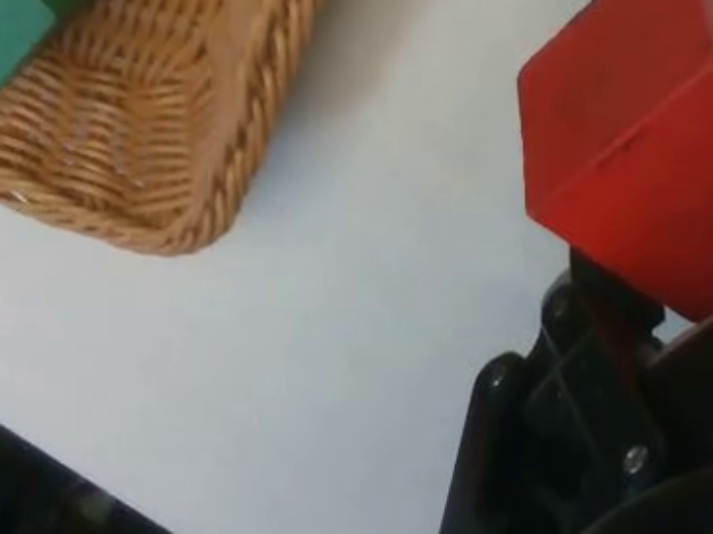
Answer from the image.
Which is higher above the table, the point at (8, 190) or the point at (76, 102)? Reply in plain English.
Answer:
The point at (8, 190) is higher.
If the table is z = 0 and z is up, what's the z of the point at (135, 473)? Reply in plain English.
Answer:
It's 0 mm up.
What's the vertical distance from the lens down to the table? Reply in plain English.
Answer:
The camera is at 354 mm.
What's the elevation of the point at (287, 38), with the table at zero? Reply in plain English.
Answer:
It's 59 mm up.
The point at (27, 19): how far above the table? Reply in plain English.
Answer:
Its height is 69 mm.
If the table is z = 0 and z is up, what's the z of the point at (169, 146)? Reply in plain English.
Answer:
It's 30 mm up.
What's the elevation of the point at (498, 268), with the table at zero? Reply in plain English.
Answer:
Its height is 0 mm.
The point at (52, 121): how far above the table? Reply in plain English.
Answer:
Its height is 34 mm.
